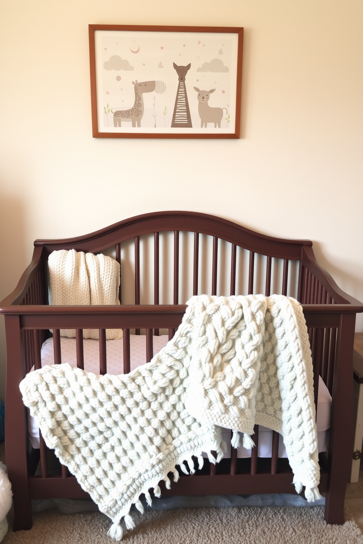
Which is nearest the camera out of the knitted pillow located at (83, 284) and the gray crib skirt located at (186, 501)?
the gray crib skirt

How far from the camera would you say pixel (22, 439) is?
approximately 7.0 ft

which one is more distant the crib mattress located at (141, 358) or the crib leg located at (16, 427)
the crib mattress

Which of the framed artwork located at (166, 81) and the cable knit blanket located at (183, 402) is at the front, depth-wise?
the cable knit blanket

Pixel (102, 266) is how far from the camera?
approximately 9.0 ft

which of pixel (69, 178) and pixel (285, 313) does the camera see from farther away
pixel (69, 178)

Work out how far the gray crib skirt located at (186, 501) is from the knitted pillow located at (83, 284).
approximately 3.6 ft

